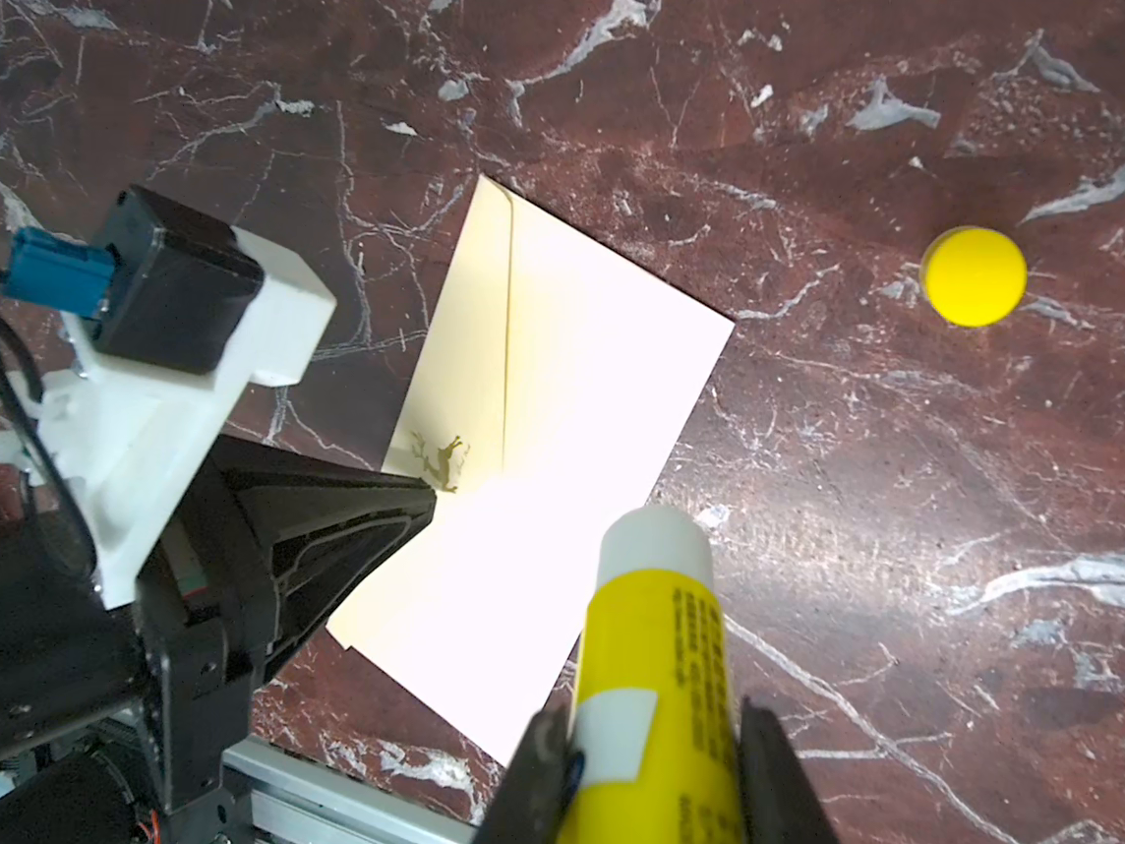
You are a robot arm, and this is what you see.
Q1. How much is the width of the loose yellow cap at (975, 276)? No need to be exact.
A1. approximately 3 centimetres

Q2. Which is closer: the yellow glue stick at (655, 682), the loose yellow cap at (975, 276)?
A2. the yellow glue stick

